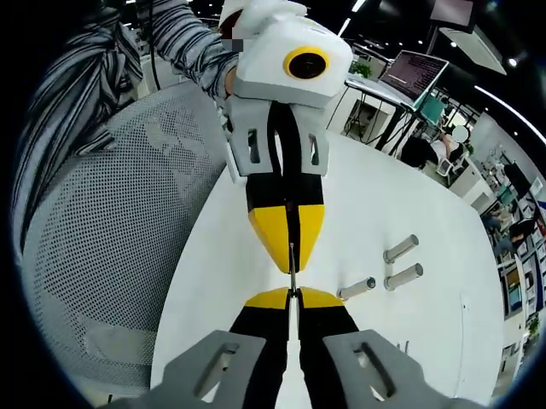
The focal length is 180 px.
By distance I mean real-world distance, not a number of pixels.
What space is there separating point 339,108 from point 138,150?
1977 millimetres

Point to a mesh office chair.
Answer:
(112, 214)

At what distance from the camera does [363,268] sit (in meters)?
0.237

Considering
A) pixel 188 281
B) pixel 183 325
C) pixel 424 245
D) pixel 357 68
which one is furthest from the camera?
pixel 357 68

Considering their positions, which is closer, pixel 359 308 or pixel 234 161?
pixel 234 161

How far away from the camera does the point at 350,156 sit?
16.37 inches

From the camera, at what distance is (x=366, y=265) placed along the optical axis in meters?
0.240

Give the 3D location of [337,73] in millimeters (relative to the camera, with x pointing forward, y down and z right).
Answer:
(89, -88, 35)

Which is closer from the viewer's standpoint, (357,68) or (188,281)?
(188,281)

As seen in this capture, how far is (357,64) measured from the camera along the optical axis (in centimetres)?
201.0

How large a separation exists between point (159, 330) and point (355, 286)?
0.228 m

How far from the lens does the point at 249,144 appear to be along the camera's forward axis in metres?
0.117

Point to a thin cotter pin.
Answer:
[293,278]

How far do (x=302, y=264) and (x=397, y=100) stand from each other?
1.889 feet

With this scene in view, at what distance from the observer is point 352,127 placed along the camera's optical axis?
7.321 ft

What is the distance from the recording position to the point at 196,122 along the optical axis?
0.246 m

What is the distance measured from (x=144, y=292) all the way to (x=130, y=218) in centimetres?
9.2

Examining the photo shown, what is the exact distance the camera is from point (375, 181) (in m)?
0.377

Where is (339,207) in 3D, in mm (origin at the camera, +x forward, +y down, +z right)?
(299, -2, 95)
